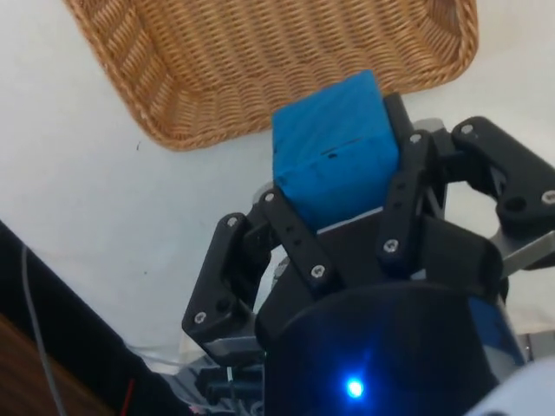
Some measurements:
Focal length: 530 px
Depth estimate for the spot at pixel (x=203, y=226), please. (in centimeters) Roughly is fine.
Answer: 66 cm
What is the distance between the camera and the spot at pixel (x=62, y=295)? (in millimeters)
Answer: 961 mm
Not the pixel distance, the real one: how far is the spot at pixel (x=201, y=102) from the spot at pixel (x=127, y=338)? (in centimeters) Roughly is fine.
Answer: 47 cm
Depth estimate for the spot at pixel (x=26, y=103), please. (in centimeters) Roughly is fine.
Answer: 55 cm
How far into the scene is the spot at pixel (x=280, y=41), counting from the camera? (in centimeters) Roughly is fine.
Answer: 48 cm
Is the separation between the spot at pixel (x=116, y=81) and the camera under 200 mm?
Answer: nope
